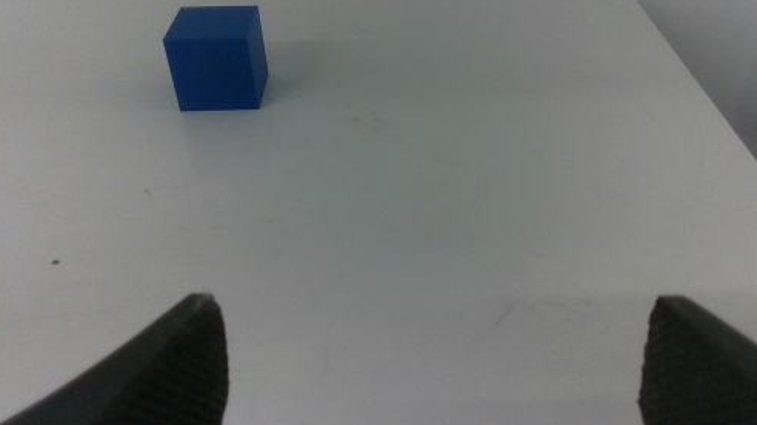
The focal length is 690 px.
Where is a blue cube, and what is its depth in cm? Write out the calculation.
Position in the image: (217, 57)
Opposite edges: (215, 6), (215, 110)
Size in pixels = 110 − 6 = 104 px
Physical size ≈ 6.8 cm
Depth = focal length × physical size ÷ size in pixels = 690 × 6.8 ÷ 104 = 45.1 cm
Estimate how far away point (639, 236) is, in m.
0.355
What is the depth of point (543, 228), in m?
0.361
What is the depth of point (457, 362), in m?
0.293
